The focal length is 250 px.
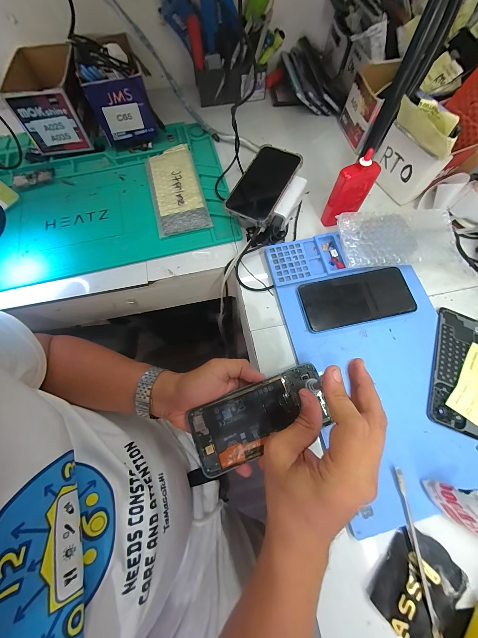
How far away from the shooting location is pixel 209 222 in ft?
1.349

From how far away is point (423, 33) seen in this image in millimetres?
234

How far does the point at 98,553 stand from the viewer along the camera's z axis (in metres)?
0.263

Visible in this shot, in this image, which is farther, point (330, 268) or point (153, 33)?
point (153, 33)

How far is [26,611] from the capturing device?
19.3 cm

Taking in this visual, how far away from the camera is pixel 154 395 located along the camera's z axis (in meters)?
0.319

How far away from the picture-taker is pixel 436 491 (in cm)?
27.9

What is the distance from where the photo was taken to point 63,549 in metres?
0.225

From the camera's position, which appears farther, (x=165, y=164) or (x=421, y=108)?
(x=165, y=164)

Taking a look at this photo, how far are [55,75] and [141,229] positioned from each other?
416mm

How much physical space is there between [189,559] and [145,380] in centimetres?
29.7

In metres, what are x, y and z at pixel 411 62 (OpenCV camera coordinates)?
(0.178, -0.266, 0.246)

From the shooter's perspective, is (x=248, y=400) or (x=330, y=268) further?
(x=330, y=268)

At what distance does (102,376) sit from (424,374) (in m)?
0.437

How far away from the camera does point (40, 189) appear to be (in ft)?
1.475

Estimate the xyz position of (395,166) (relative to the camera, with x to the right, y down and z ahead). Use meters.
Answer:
(0.261, -0.255, 0.404)

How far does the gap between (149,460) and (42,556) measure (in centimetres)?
13.9

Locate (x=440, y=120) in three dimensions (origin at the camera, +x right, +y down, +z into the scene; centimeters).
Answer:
(25.3, -25.0, 30.3)

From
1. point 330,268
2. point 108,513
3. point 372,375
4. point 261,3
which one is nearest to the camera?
point 108,513

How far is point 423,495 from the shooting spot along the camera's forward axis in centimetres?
29.3

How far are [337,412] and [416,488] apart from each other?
0.683ft

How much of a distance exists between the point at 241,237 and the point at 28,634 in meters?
0.450

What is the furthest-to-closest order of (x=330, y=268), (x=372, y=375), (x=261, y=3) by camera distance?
(x=261, y=3)
(x=330, y=268)
(x=372, y=375)
